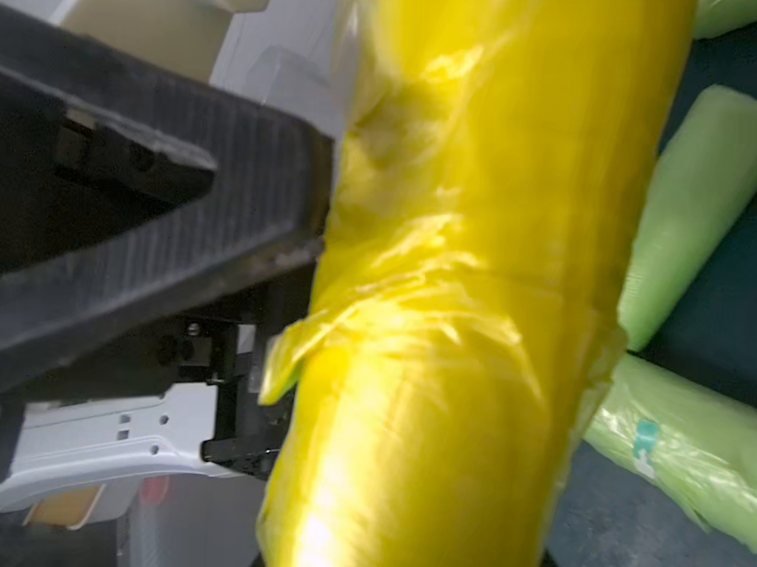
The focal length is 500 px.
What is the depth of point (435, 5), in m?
0.057
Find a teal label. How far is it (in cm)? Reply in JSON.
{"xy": [647, 435], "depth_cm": 24.8}
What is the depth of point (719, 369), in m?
0.270
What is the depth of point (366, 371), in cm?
6.2
